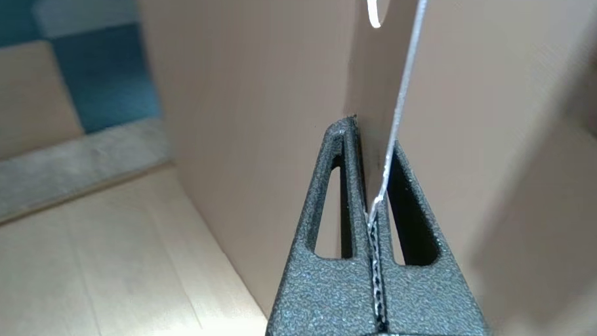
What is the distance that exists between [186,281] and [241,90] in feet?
2.066

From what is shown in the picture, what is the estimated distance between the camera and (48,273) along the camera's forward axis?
3.514 feet

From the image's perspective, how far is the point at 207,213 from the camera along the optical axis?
1.117 m

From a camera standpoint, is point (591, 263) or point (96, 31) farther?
point (96, 31)

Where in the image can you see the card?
[413, 48]

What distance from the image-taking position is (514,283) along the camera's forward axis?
12.40 inches

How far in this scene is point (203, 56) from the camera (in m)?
0.690

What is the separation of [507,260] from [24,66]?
1875mm

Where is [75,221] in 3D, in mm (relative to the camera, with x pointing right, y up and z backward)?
(-602, -143, -1178)

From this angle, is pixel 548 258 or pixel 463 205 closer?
pixel 548 258

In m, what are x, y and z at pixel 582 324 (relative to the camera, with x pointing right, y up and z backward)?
(0.191, -0.105, -0.278)

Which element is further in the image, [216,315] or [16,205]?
[16,205]

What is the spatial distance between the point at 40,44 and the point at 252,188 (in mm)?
1533

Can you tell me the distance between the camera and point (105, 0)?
2.086m

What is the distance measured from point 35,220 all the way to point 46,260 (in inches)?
5.68

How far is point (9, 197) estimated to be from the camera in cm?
121.4

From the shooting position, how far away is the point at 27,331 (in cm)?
97.7

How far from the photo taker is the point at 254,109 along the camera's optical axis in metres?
0.600
